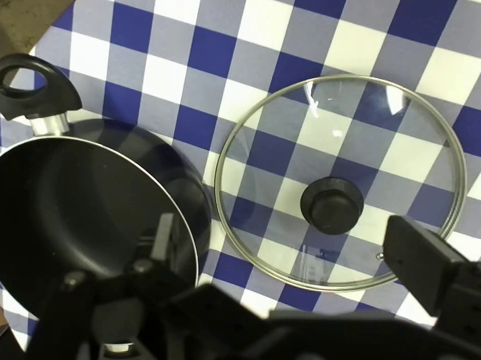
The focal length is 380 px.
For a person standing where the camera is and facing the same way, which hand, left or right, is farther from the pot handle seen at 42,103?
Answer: right
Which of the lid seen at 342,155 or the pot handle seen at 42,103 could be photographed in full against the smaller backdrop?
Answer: the pot handle
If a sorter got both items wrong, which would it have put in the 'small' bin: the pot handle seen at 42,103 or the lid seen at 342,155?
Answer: the lid
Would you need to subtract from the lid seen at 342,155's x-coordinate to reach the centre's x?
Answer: yes
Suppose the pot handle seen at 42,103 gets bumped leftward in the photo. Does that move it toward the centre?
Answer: no
